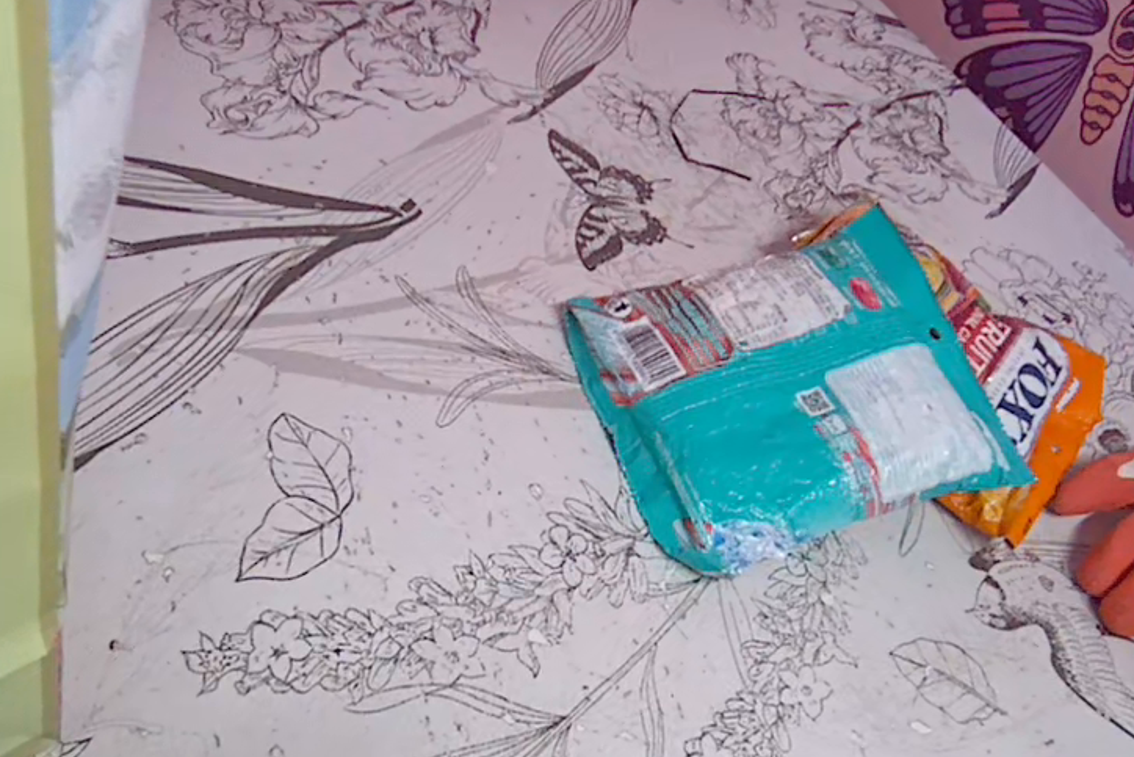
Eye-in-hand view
how far away is the green packet at pixel (787, 394) from the camera in this shot -> 41.8 cm.
Grasp planning: width of the green packet at pixel (787, 394)? -> 11.4 cm.
